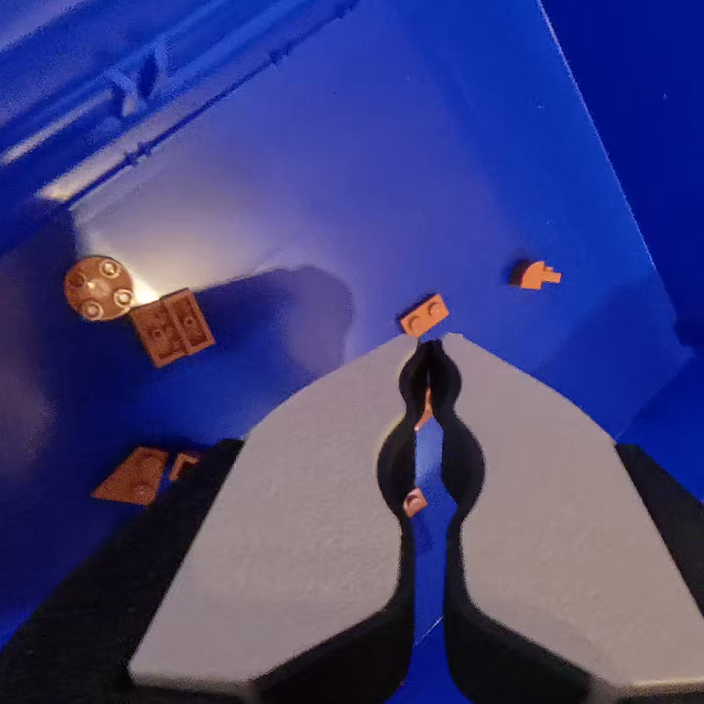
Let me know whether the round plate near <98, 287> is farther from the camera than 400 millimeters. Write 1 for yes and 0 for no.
0
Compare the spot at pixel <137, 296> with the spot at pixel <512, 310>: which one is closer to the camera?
The spot at pixel <137, 296> is nearer the lens.
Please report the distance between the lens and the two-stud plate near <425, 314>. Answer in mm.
It's roughly 203 millimeters from the lens.
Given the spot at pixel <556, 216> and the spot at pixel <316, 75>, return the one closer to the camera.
the spot at pixel <316, 75>
